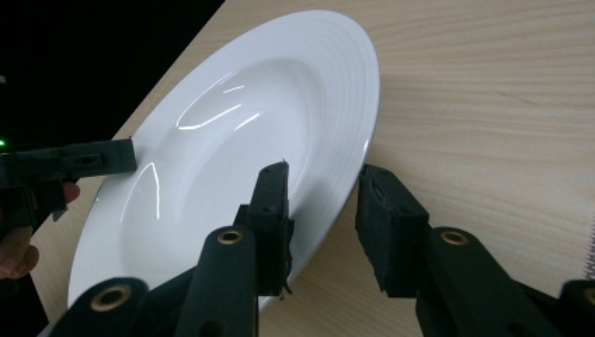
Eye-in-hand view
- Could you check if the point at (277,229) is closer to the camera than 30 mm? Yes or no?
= no
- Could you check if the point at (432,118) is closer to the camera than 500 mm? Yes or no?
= yes
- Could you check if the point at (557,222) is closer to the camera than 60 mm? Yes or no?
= no
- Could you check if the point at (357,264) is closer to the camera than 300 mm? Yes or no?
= yes
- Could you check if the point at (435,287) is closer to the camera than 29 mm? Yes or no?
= no
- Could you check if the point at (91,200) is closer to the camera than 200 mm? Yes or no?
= no
